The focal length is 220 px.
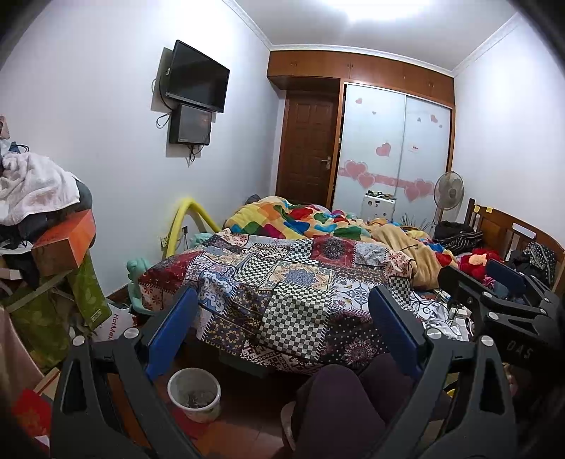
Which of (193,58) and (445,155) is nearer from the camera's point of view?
(193,58)

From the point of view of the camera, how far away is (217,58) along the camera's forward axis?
1441mm

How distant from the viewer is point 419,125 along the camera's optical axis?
6.896 feet

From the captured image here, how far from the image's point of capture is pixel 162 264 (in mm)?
716

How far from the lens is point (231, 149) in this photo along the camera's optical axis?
212.2 centimetres

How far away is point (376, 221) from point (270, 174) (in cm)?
216.0

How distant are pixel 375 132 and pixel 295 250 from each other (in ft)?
6.822

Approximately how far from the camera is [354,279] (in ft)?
2.688

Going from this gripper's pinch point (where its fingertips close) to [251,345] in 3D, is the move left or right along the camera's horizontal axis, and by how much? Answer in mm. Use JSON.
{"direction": "left", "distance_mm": 97}

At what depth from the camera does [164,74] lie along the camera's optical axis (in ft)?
3.211

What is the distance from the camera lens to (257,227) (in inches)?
48.16

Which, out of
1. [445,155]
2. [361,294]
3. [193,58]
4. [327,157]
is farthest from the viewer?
[327,157]

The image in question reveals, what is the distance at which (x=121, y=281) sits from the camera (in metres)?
1.086

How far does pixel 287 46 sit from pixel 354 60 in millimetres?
929

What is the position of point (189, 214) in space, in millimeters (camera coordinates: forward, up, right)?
(1704, 117, -783)

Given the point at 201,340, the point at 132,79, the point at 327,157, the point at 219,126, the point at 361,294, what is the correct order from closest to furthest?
the point at 201,340
the point at 361,294
the point at 132,79
the point at 219,126
the point at 327,157

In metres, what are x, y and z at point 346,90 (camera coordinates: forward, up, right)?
(2.232, 1.715, 0.795)

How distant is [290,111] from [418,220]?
2.486m

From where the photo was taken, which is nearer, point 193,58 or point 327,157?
point 193,58

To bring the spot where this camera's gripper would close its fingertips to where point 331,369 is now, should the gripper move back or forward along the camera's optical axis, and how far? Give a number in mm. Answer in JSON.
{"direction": "forward", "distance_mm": 293}

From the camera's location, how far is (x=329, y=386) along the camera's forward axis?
14.43 inches

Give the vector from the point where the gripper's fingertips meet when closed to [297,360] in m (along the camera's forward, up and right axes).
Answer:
(0.435, -0.364, 0.045)

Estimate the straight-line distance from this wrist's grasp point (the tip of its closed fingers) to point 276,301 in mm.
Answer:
567

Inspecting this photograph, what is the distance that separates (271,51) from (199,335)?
3.287 meters

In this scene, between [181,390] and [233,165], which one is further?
[233,165]

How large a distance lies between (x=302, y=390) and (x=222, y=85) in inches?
80.22

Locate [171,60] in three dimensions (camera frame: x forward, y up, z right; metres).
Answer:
(0.945, 1.081, -0.718)
